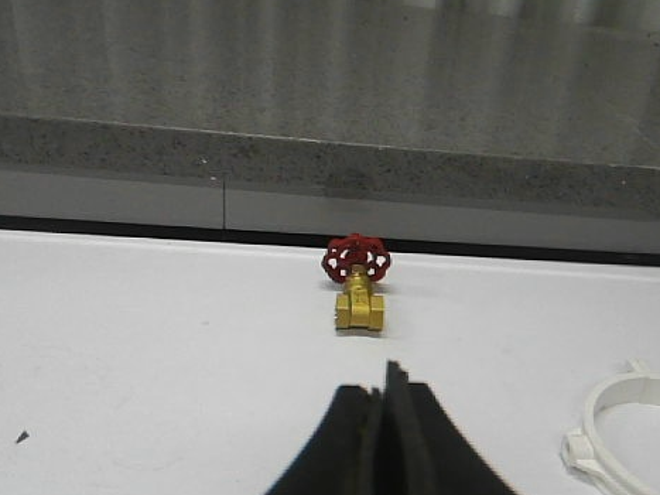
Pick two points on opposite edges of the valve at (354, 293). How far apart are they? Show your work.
True span ≈ 7.3 cm
Edges: (353, 328), (358, 233)
Apparent span = √((358 - 353)² + (328 - 233)²) = 95 px
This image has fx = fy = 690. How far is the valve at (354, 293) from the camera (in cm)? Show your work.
Distance = focal length × true span / apparent span = 690 × 7.3 / 95 = 53.0 cm
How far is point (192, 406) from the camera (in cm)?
41.4
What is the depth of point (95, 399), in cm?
41.0
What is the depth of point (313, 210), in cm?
58.7
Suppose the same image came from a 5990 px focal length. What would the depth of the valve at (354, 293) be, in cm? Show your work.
Distance = focal length × true span / apparent span = 5990 × 7.3 / 95 = 460.3 cm
